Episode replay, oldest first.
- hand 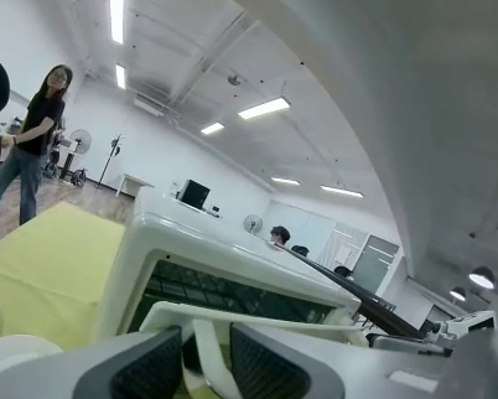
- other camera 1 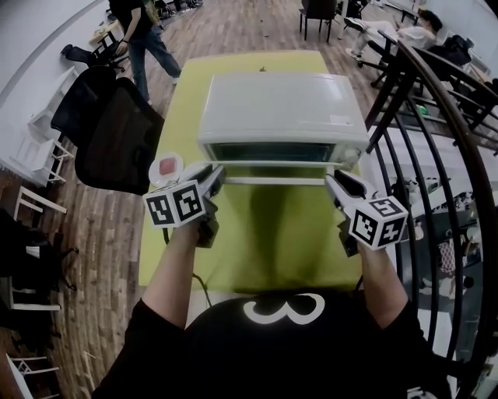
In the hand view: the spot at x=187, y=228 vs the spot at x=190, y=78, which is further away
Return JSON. {"result": "spot at x=190, y=78"}
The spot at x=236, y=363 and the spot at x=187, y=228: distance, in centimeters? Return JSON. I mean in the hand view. {"result_cm": 10.8}
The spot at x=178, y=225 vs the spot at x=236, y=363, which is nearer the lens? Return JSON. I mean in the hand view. {"result": "spot at x=236, y=363"}
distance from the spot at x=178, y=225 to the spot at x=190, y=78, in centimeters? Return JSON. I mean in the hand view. {"result_cm": 488.3}
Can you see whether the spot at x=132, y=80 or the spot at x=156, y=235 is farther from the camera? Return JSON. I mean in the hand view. {"result": "spot at x=132, y=80"}
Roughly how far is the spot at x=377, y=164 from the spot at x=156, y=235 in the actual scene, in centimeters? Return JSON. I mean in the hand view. {"result_cm": 226.1}
